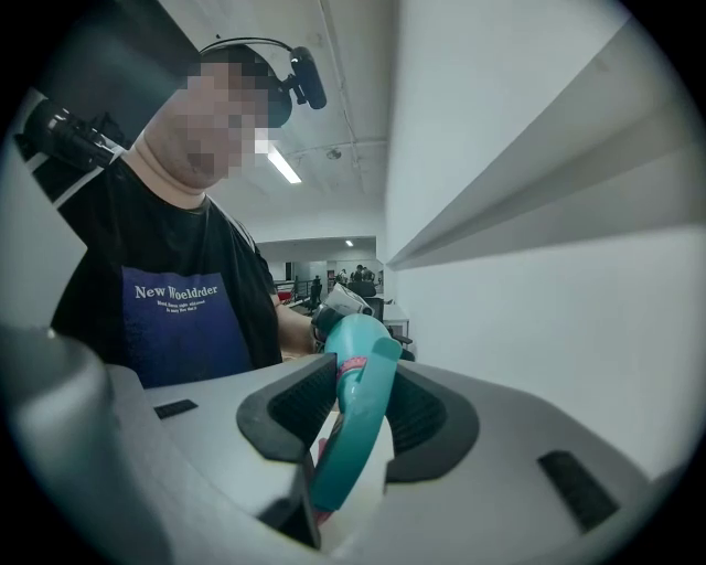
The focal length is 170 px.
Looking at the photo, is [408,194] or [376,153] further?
[376,153]

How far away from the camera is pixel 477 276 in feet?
1.841

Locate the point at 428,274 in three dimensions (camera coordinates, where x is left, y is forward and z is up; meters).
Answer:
(-0.496, 1.154, 0.028)

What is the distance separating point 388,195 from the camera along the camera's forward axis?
6.974 feet

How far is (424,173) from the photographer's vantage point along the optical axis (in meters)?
0.623

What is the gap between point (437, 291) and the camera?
98.0 centimetres

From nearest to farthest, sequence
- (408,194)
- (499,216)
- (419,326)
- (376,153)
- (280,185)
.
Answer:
1. (499,216)
2. (408,194)
3. (419,326)
4. (376,153)
5. (280,185)

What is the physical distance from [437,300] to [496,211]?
2.198 feet

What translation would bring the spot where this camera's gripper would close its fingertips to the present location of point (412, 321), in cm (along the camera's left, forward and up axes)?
(-54.9, 155.3, -39.9)

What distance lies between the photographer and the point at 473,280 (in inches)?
22.93

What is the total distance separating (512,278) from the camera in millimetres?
375

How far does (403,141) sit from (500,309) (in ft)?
3.725

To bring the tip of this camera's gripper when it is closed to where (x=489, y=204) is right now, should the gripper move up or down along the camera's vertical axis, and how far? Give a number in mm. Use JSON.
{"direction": "up", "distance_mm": 279}

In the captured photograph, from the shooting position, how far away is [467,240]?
2.029ft

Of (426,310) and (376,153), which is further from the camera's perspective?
(376,153)

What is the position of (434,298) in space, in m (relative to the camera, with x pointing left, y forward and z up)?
(-0.486, 1.036, -0.134)

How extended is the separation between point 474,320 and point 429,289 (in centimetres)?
57.3

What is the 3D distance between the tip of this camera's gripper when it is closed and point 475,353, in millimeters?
667

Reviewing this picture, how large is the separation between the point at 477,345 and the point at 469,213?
48.8 cm

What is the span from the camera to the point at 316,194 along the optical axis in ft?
11.207

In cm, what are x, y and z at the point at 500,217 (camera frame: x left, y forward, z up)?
(-42.8, 40.5, 18.3)

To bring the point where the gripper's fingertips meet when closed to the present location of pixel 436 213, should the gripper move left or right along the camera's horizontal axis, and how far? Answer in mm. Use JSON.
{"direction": "right", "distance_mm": 276}

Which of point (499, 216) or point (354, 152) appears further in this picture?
point (354, 152)

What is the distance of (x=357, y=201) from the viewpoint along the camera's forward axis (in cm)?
332.0

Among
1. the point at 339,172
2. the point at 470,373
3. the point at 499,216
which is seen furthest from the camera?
the point at 339,172

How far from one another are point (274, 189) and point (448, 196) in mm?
4144

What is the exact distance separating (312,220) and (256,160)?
1.619 meters
